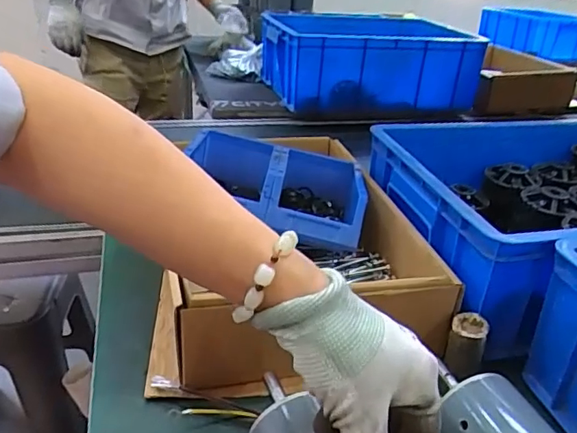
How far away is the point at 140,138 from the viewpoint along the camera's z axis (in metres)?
0.288

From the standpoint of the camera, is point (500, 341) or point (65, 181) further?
point (500, 341)

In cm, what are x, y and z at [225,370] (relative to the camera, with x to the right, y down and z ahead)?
(-5.6, 13.7, 46.5)

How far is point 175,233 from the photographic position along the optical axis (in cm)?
28.4

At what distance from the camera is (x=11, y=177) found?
285 mm

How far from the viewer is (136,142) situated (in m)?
0.288

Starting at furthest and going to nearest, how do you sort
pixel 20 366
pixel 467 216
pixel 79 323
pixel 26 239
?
pixel 79 323, pixel 20 366, pixel 26 239, pixel 467 216

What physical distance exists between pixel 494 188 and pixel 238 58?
3.230 feet

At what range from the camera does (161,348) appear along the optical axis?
20.21 inches

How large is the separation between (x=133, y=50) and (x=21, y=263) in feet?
3.450

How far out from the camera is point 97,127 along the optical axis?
28.6cm

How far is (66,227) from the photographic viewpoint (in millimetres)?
714

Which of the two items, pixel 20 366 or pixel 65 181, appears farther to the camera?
pixel 20 366

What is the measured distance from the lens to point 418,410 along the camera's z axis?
0.976 ft

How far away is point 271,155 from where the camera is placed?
2.165ft

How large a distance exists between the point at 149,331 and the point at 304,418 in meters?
0.218

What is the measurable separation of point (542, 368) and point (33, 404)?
2.902ft

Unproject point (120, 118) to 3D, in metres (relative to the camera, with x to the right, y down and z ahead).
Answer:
(-0.094, -0.055, 0.292)

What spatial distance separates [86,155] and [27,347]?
2.600 ft

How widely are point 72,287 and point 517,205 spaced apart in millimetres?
911

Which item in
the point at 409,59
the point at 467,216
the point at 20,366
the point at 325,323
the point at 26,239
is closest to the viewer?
the point at 325,323

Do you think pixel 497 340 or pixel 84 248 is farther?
pixel 84 248

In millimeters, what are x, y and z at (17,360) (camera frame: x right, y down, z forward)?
(-487, 259, 942)
